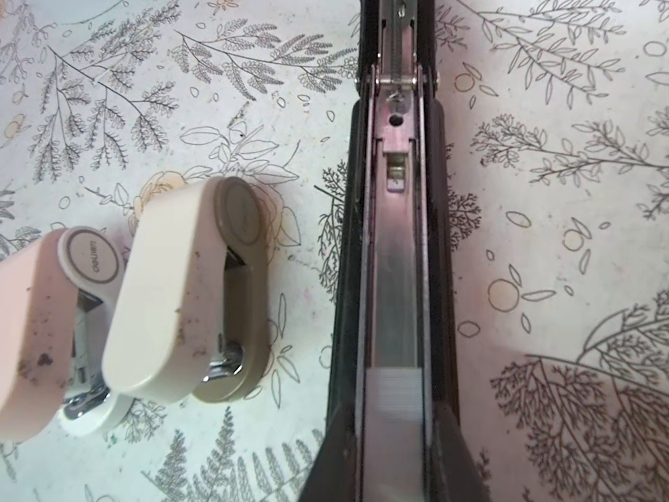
Input: Tell me the along-axis distance from the gripper's tips to the pink mini stapler seen at x=7, y=345.
Output: 1.1 in from the fingertips.
Input: How far should you strafe to line up with the pink mini stapler seen at x=7, y=345?
Output: About 4.4 in to the left.
Input: From the tips of the fingers, how far forward along the approach axis is the beige mini stapler seen at x=155, y=293?
Output: Looks like 1.1 in.
Input: What's the left-right separation from the fingertips to the beige mini stapler seen at x=155, y=293?
Output: My estimate is 2.5 in to the left.
Input: Seen from my wrist camera, is the beige mini stapler seen at x=155, y=293 above or below my line, and how far?
Output: 0.5 in up.
